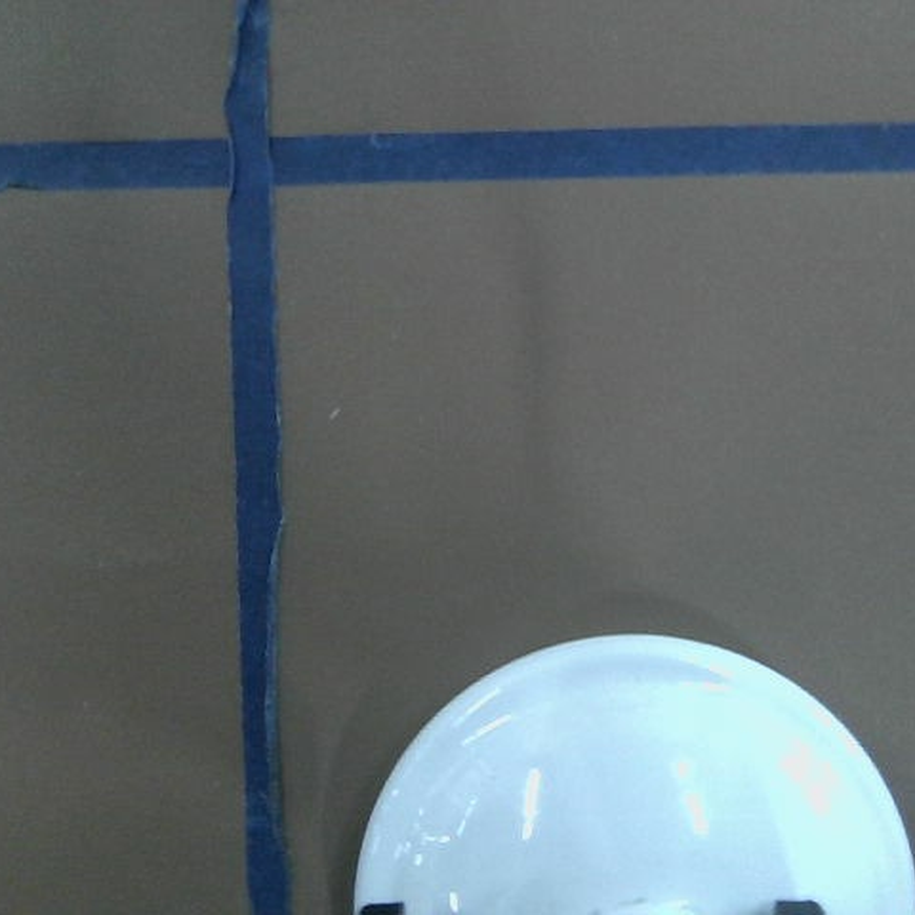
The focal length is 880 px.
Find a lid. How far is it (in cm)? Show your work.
Pixel: (641, 782)
Edges: (391, 774), (879, 774)
Size in the image = 879 - 391 = 488 px
Physical size ≈ 9.8 cm
Distance = focal length * physical size / size in the image = 880 * 9.8 / 488 = 17.7 cm
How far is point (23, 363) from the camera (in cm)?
18.3
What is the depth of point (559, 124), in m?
0.179
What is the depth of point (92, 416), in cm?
18.3
